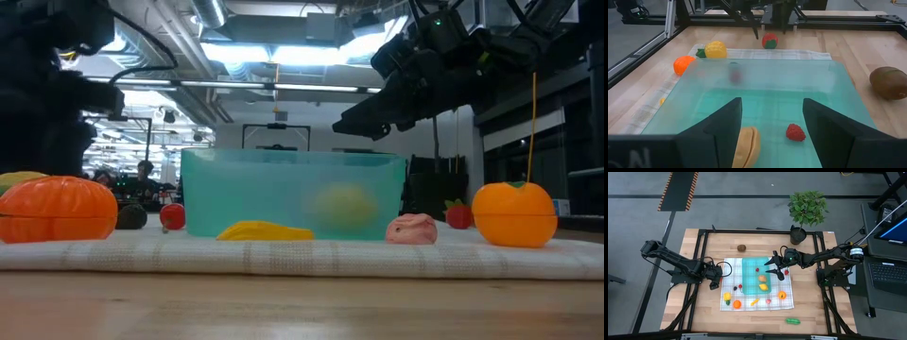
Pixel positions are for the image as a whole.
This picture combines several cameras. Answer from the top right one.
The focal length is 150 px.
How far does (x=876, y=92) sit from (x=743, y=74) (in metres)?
0.26

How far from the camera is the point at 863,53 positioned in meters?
0.39

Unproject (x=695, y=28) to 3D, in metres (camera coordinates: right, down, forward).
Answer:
(-0.225, -0.205, 0.560)

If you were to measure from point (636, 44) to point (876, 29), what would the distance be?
10.065 feet

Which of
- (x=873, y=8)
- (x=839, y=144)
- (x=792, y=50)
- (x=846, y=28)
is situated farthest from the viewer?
(x=873, y=8)

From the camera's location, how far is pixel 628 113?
0.911 feet

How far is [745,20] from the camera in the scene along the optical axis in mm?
532

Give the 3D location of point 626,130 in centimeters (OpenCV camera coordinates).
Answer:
(-20.8, 7.4, 24.1)

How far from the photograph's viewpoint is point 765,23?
19.89 inches

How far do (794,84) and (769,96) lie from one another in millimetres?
54

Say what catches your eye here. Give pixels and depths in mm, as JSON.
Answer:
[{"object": "small red berry", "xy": [795, 133], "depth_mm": 211}]

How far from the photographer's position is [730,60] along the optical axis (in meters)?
0.28

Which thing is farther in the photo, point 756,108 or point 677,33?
point 677,33

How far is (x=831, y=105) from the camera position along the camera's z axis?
0.26m

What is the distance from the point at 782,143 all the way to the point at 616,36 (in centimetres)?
368.7

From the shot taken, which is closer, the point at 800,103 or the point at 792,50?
the point at 800,103

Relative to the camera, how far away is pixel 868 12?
0.57 meters

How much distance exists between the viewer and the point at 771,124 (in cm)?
24.5
